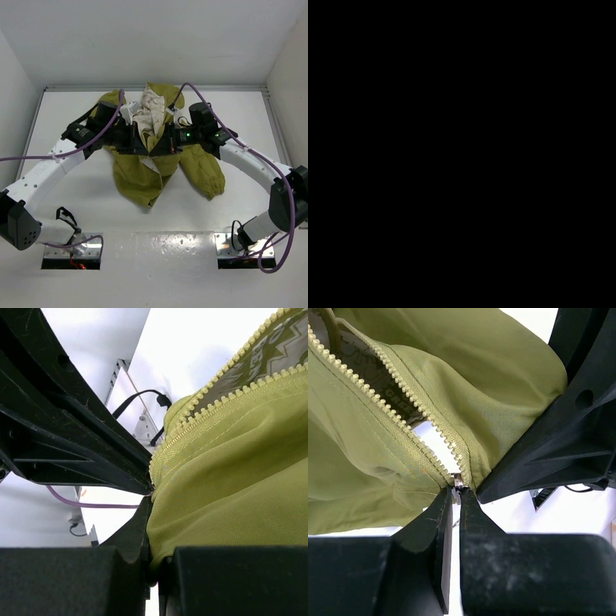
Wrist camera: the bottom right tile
The Euclidean distance from the surface at <560, 461> to the metal zipper slider @ <457, 482> measures 6.6 cm.
The metal zipper slider @ <457, 482> sits 14.2 cm from the camera.
Looking at the surface at <409, 488> and the surface at <558, 415>, what sits nearer the lens is the surface at <558, 415>.
Between the surface at <363, 494> and the surface at <560, 461>, the one more in the foreground is the surface at <560, 461>.
The distance from the camera to the surface at <576, 410> is 11.4 cm.
